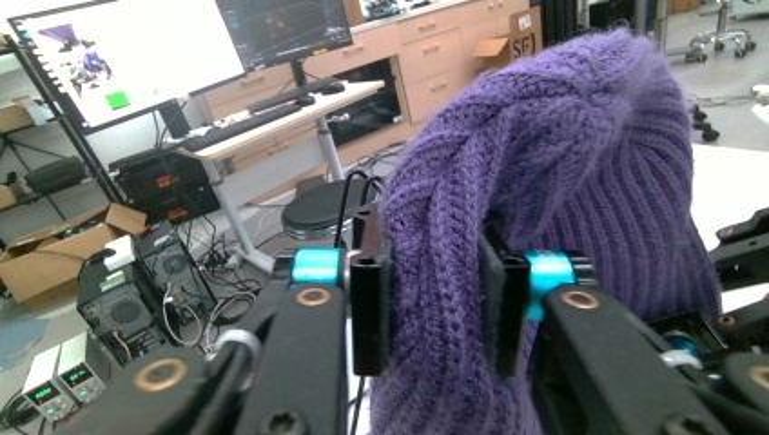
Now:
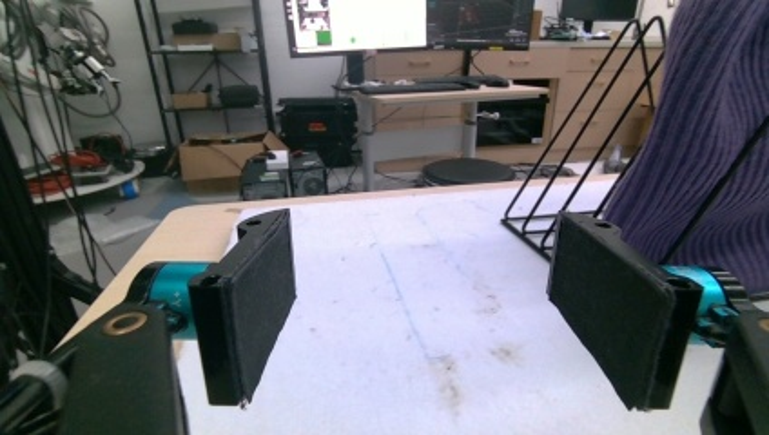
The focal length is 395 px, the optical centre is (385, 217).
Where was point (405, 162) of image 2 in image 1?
[275, 189]
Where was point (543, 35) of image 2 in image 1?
[367, 15]
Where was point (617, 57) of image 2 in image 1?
[443, 18]
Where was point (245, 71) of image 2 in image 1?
[53, 143]
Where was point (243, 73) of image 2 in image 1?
[52, 146]
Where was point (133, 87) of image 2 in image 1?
out of view
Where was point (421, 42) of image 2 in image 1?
[237, 70]
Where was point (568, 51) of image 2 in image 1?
[395, 26]
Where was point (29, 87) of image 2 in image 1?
out of view
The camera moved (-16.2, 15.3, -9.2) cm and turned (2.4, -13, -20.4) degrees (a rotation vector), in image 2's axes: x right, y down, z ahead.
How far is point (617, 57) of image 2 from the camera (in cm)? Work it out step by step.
Match in image 1: (443, 18)
Lens distortion: small
Corrected for the turn = (443, 18) rotated by (-2.4, 13, 20.4) degrees = (605, 74)
Shift in y = 74 - 57 = 17 px
Pixels from centre = 74 - 217 = -143 px
Depth = (focal length * move down - pixels from centre * move ahead) / shift = (395 * 15.3 - (-143) * (-9.2)) / 17 = (6043.5 - 1315.6) / 17 = 4727.9 / 17 = 278.1 cm
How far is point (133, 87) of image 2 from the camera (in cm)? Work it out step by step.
Match in image 1: out of view, so can't triangulate
Estimated depth ≈ 276.6 cm
